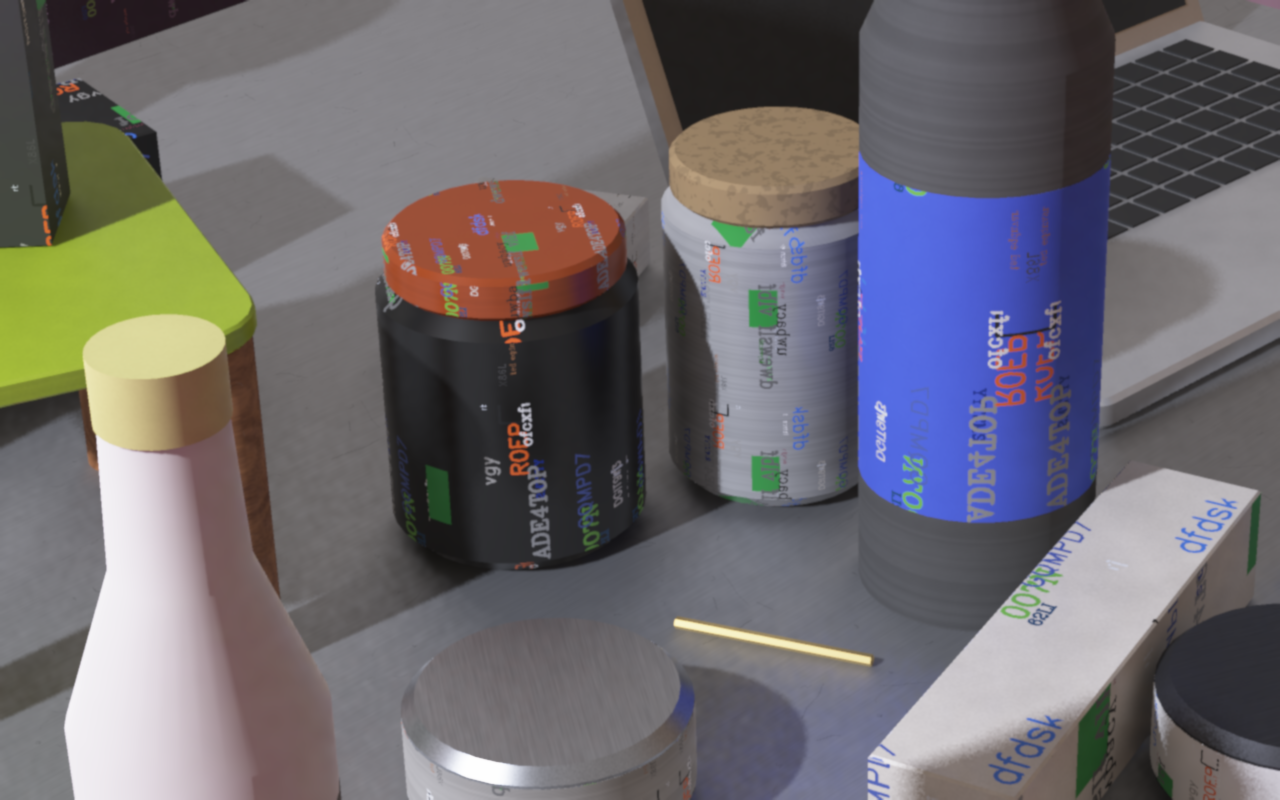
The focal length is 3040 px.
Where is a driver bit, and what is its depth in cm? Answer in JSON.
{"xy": [774, 641], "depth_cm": 95.5}
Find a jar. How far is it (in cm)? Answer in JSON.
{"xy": [511, 373], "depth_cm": 96.3}
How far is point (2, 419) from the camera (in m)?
1.108
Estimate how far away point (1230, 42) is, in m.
1.360
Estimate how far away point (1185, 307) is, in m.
1.130
